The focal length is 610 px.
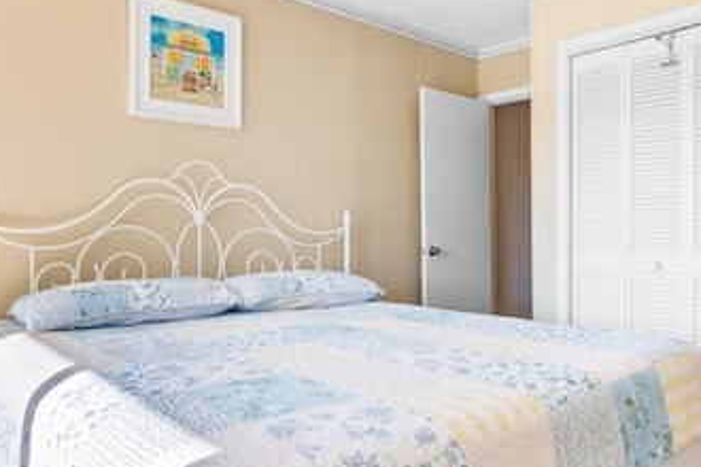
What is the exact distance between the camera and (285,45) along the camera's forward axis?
3.71 m

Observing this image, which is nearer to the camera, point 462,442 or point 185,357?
point 462,442

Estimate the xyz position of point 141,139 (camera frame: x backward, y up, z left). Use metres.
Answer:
(-3.13, 0.48, 1.06)

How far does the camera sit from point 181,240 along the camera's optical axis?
3262 millimetres

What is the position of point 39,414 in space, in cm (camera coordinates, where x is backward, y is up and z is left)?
(-152, -45, 76)

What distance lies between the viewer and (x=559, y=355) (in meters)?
1.88

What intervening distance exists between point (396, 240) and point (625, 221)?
157 cm

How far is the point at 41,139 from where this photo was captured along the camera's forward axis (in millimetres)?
2817

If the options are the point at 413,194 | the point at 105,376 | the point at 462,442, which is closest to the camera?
the point at 462,442

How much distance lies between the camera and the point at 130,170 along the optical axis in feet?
10.1

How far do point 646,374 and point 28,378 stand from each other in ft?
5.89

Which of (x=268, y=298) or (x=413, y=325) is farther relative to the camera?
(x=268, y=298)

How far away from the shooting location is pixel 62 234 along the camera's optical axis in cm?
287

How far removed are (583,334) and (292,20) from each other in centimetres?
256

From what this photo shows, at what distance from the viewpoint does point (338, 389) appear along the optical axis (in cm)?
153

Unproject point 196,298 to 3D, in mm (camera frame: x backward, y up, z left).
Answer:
(-2769, -292, 691)

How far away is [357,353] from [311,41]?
2.47m

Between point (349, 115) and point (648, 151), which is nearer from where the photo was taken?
point (648, 151)

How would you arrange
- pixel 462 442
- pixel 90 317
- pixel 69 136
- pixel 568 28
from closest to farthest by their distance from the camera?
pixel 462 442
pixel 90 317
pixel 69 136
pixel 568 28

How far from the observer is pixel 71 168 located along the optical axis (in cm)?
290

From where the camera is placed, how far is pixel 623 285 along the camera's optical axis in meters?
3.35

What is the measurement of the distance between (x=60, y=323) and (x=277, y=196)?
1572 millimetres

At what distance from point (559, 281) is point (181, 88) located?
94.9 inches
